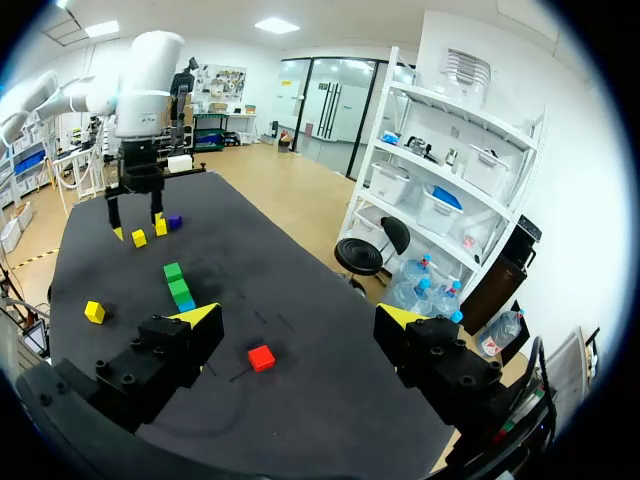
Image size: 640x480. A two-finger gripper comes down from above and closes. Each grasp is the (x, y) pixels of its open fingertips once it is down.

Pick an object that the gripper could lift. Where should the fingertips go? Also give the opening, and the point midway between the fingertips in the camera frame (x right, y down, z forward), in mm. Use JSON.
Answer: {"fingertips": [[128, 241], [152, 240]], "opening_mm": 77, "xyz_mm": [-422, 22, 416]}

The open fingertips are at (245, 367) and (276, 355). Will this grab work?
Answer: Yes

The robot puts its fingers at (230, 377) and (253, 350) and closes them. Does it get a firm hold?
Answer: No

